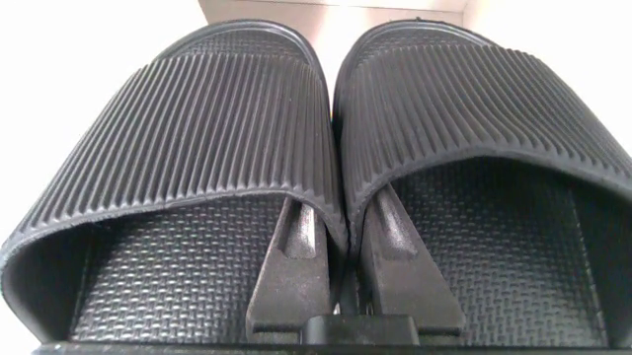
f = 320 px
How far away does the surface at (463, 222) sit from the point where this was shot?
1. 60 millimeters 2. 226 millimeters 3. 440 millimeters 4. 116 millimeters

4

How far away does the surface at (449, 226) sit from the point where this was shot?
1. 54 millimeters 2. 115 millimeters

2

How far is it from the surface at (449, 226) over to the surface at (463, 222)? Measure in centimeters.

0.6 centimeters

